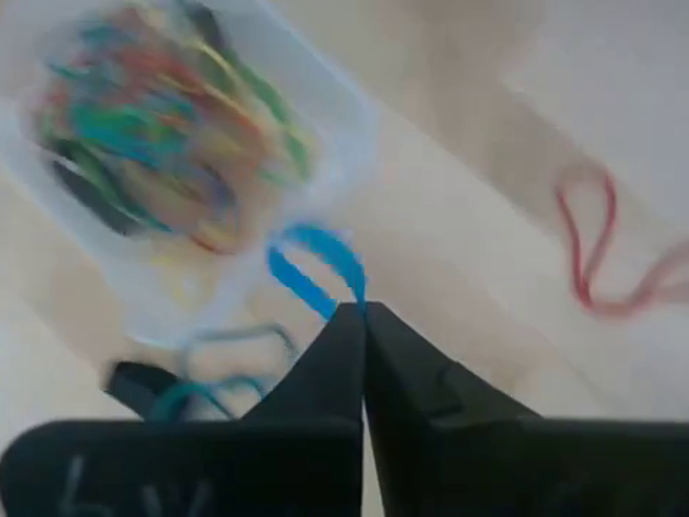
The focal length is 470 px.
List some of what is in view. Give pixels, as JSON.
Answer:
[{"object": "blue rubber band", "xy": [315, 269]}]

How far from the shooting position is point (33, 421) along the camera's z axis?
0.876 feet

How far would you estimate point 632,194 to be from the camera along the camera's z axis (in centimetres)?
26.6

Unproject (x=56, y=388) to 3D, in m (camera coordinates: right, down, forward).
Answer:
(-0.175, 0.079, 0.267)

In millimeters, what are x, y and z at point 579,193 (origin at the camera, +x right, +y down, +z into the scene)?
(128, -36, 267)

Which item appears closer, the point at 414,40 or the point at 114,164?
the point at 114,164

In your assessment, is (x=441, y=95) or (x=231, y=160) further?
(x=441, y=95)

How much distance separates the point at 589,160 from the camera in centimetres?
26.7

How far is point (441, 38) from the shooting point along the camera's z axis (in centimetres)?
26.8

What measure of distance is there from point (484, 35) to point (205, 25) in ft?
0.52

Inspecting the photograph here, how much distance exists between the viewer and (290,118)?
265 millimetres

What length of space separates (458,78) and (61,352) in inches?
11.16

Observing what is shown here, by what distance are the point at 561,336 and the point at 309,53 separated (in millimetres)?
213

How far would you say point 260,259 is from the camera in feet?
0.88

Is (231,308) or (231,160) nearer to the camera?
(231,160)

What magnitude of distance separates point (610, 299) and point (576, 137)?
9.1cm

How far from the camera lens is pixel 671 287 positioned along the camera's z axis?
0.27m

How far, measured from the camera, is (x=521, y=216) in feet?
0.88
